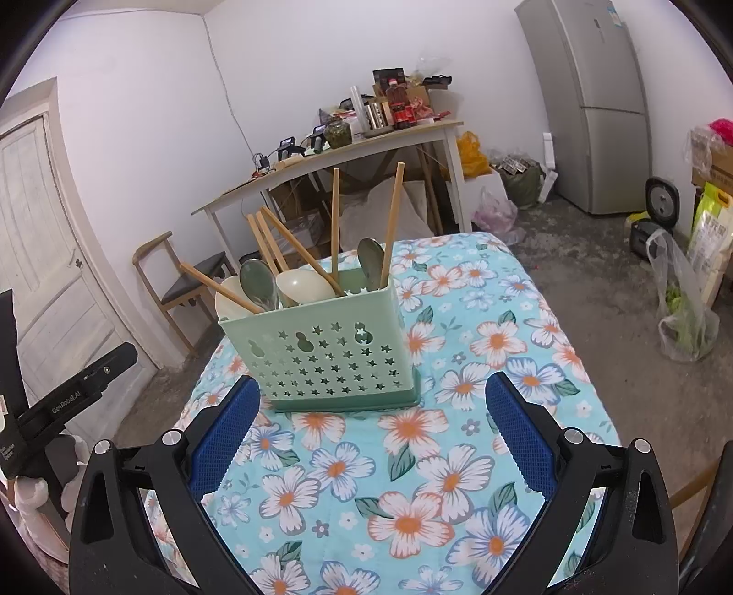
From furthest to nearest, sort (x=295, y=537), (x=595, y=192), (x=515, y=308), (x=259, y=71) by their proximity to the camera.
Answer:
(x=259, y=71) → (x=595, y=192) → (x=515, y=308) → (x=295, y=537)

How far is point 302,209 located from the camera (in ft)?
5.84

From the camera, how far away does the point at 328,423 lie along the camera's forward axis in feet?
0.95

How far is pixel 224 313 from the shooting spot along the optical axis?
0.29 metres

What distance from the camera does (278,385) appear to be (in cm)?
29.9

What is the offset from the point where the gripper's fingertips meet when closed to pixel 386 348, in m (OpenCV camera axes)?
(0.010, 0.008, 0.128)

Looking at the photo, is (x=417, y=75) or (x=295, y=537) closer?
(x=295, y=537)

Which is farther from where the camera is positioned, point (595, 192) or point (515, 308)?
point (595, 192)

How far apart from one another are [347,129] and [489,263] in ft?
3.47

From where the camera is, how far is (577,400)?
0.706 ft

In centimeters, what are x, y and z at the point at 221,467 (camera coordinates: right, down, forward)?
(-4.9, 5.4, 6.9)

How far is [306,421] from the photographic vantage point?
0.976 ft

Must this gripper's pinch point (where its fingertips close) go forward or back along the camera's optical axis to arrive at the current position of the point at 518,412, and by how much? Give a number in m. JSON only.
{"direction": "back", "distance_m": 0.050}

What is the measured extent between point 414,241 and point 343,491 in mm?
467

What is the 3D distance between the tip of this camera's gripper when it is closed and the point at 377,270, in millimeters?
144

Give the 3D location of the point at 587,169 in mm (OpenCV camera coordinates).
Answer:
(1367, -842, 1271)

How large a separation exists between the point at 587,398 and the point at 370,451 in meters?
0.23

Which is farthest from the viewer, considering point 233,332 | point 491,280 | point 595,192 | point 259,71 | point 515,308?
point 259,71

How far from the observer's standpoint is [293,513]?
0.683 ft

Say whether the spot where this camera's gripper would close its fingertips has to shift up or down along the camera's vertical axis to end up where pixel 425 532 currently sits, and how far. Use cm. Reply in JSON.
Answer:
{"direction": "down", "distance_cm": 15.5}

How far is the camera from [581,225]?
4.575ft

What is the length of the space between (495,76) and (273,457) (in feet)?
7.89

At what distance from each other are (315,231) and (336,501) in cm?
130.9

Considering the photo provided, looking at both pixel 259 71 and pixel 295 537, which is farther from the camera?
pixel 259 71

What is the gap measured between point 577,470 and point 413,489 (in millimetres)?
204

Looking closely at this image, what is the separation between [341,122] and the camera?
112.1cm

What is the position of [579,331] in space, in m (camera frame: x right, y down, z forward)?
(0.766, 0.113, 0.844)
